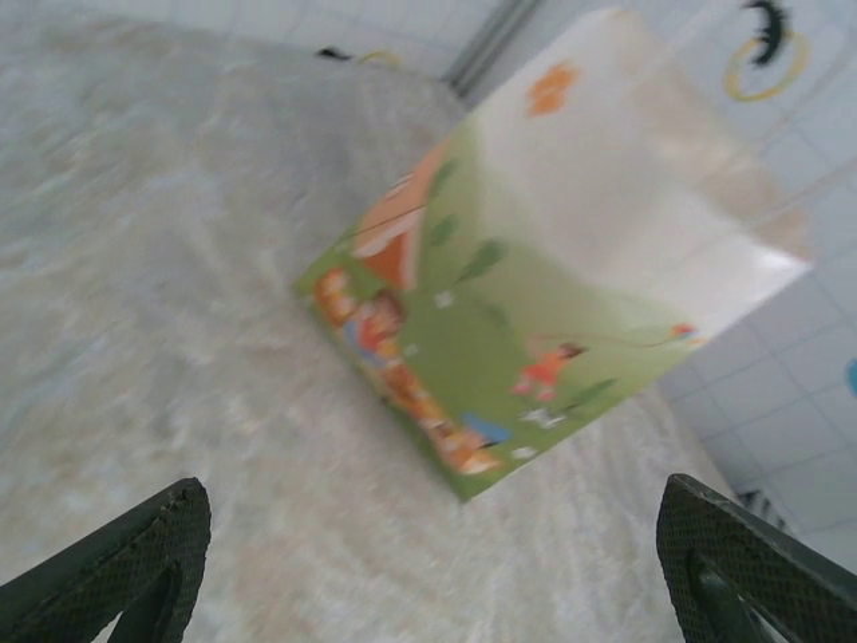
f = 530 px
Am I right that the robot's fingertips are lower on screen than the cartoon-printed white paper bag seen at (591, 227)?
yes

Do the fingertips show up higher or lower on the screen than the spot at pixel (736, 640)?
higher

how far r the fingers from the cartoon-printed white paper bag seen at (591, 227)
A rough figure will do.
18 centimeters

